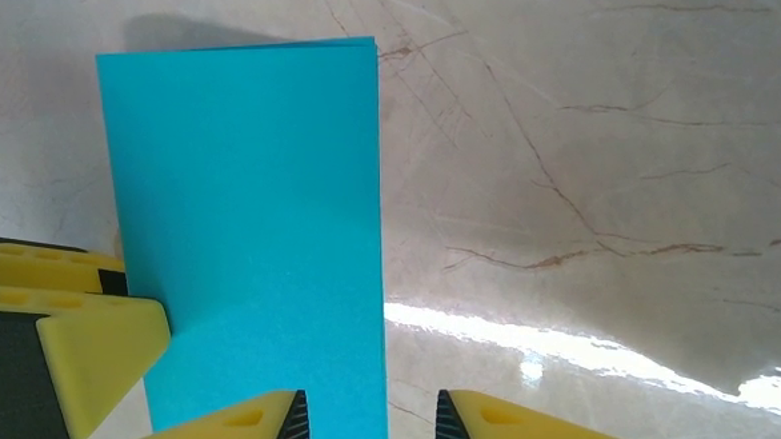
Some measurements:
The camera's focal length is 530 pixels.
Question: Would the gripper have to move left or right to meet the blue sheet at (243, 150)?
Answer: left

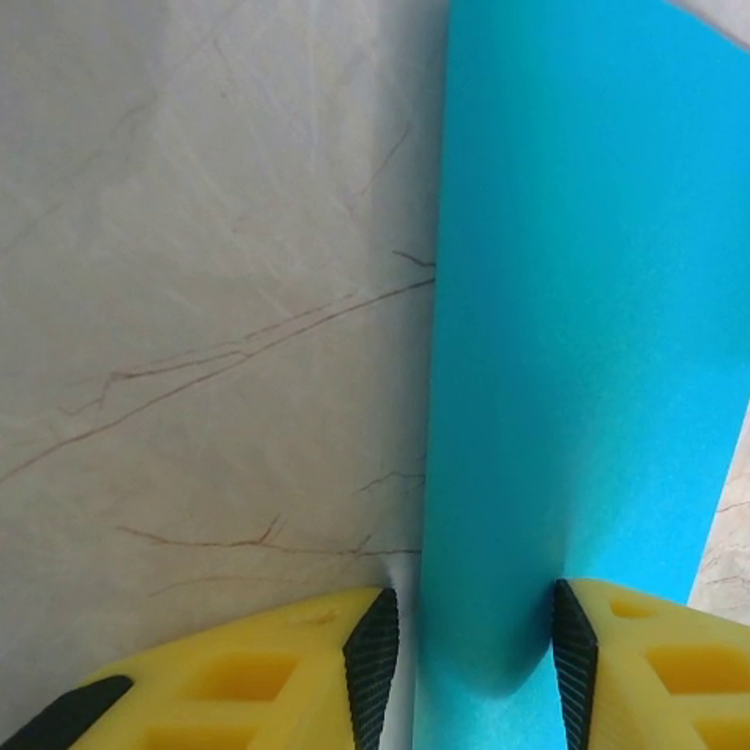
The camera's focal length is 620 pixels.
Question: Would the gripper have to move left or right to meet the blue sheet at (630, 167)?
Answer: right

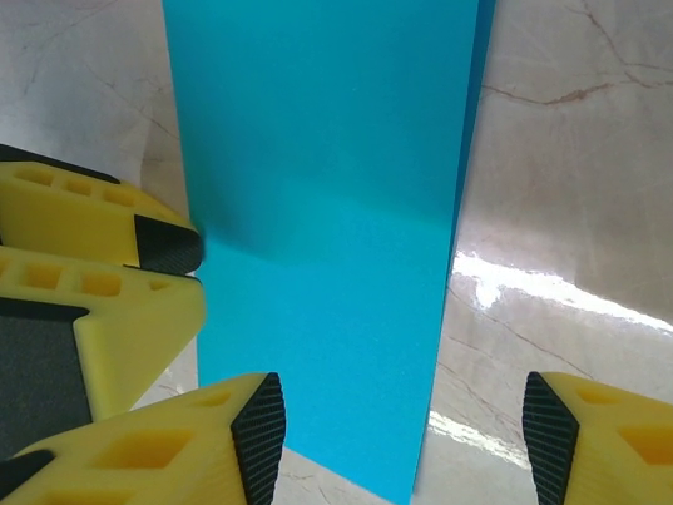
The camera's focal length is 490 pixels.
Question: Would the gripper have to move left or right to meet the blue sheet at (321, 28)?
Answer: left

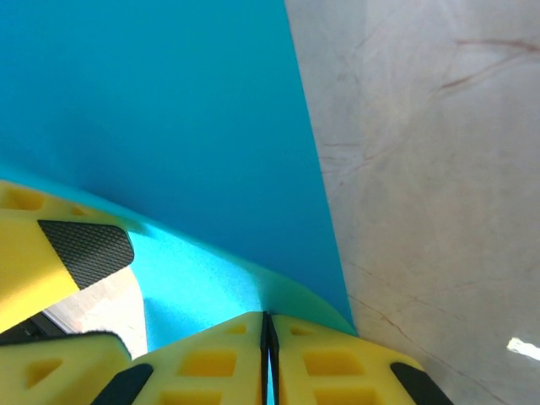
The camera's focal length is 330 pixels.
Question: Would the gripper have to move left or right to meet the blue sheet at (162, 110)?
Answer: left

